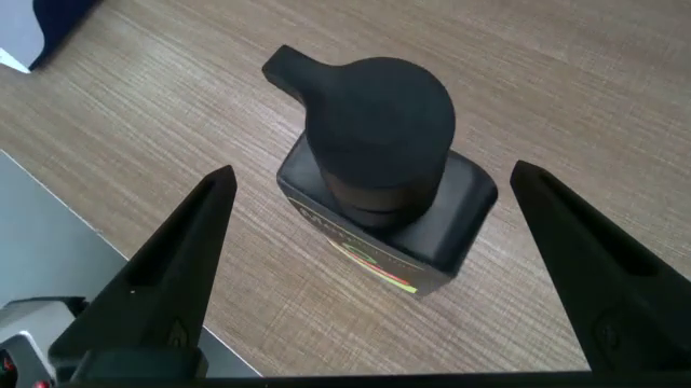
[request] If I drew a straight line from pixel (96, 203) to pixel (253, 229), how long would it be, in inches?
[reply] 4.4
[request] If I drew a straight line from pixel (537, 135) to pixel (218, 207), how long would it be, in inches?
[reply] 7.5
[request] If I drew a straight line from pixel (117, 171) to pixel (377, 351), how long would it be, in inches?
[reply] 8.1
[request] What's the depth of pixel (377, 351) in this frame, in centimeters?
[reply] 18.4
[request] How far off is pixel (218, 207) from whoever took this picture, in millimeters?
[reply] 106
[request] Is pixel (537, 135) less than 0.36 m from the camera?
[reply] yes
